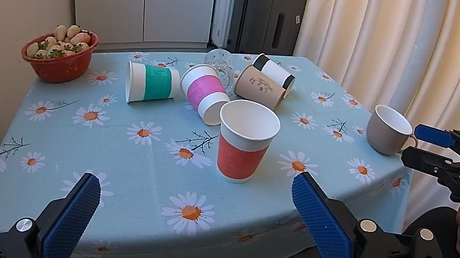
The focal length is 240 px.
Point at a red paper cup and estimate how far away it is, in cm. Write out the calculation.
Position in the image: (249, 124)
Edge pixels: (246, 181), (251, 101)
Size in pixels = sqrt((251 - 246)**2 + (181 - 101)**2) = 80 px
Real size ~ 10.6 cm
Distance from the camera = focal length * real size / size in pixels = 240 * 10.6 / 80 = 31.8 cm
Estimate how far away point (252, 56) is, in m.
0.694
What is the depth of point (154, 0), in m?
1.571
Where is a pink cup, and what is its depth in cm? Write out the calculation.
Position in the image: (201, 86)
Edge pixels: (192, 104), (222, 85)
Size in pixels = sqrt((222 - 192)**2 + (104 - 85)**2) = 36 px
Real size ~ 6.0 cm
Distance from the camera = focal length * real size / size in pixels = 240 * 6.0 / 36 = 40.0 cm
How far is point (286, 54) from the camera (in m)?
1.450
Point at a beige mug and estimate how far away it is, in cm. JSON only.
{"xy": [390, 130], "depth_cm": 34.3}
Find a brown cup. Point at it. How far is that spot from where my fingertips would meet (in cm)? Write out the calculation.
Where the fingertips would meet: pixel (197, 171), depth ~ 13.1 cm
Brown cup: pixel (253, 84), depth ~ 44.6 cm
Ahead = object depth - fingertip depth = 44.6 - 13.1 = 31.5 cm
Right of the fingertips ~ 10.7 cm
Down from the fingertips ~ -8.0 cm
Straight-line distance = sqrt(ahead**2 + right**2 + down**2) = sqrt(31.5**2 + 10.7**2 + (-8.0)**2) = 34.2 cm
